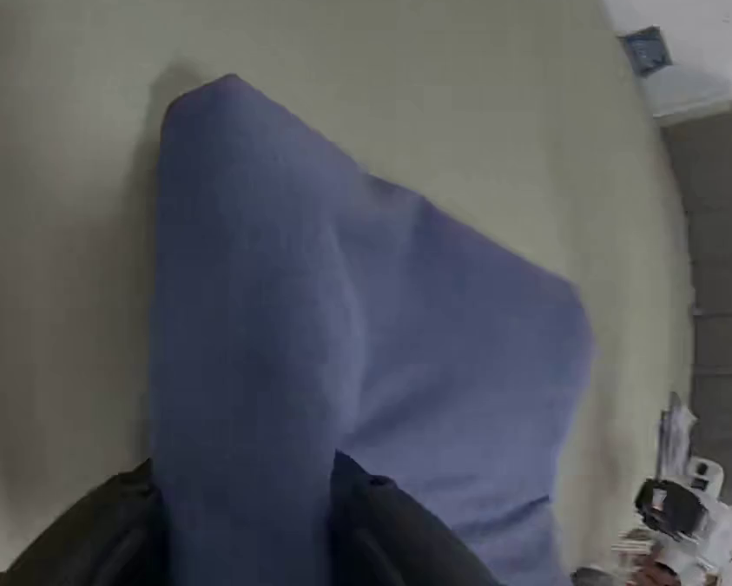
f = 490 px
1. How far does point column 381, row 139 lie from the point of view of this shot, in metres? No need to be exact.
0.20
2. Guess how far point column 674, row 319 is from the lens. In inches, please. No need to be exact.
37
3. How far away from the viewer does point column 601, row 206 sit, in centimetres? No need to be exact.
48
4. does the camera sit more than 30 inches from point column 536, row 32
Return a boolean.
False
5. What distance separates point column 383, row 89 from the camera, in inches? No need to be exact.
8
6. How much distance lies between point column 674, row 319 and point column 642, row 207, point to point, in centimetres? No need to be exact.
36
